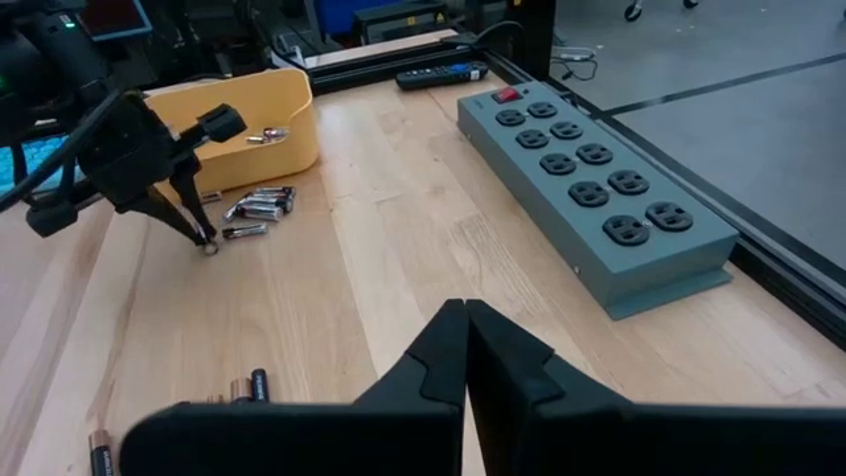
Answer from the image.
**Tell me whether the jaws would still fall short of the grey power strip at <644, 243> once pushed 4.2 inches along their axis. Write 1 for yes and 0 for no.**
1

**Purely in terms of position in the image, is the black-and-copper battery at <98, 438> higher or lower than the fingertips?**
Lower

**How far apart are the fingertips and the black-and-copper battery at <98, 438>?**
12.1 inches

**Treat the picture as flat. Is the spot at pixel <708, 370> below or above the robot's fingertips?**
Below

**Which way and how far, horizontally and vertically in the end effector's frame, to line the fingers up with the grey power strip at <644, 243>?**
Right by 5.9 inches / down by 2.2 inches

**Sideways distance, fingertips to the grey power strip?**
Right by 5.9 inches

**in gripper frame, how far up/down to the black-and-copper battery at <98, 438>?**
Down by 6.6 inches

